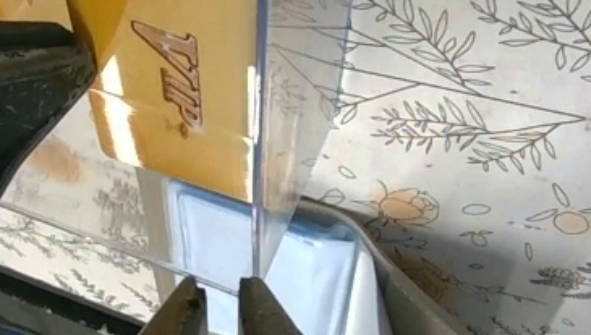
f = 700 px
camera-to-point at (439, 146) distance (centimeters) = 20
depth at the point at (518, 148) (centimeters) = 19
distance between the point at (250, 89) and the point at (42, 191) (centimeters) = 18
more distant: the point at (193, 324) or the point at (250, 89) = point at (250, 89)
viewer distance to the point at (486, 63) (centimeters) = 18
